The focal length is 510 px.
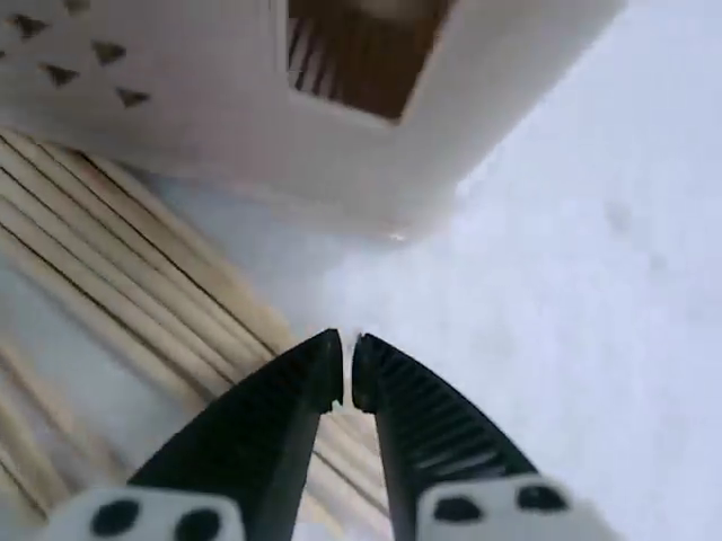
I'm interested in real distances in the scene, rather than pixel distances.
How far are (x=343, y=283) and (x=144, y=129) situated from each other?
7.0cm

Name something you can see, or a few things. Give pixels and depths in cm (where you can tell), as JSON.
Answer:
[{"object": "cream basket", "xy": [203, 100]}, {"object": "white table", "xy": [588, 259], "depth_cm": 17.4}, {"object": "loose wooden chopsticks", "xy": [124, 272], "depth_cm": 14.8}]

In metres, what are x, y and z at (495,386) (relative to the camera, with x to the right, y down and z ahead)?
(0.039, 0.037, 0.161)

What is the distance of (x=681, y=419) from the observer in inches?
6.68

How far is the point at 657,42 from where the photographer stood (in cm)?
19.0

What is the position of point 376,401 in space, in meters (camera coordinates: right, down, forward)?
(0.001, 0.030, 0.117)

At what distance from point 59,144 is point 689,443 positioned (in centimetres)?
22.0

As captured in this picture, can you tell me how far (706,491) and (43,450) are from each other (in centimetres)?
20.3

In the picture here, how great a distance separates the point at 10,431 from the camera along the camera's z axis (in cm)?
13.8

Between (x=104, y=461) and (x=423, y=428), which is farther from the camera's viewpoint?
(x=104, y=461)

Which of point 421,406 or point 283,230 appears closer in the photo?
point 421,406

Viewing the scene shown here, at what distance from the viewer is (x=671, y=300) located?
176mm

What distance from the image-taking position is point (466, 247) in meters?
0.168

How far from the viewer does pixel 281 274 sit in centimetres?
15.7

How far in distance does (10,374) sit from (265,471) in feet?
0.322

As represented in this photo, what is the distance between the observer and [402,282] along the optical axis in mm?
163

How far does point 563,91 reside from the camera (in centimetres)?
18.4
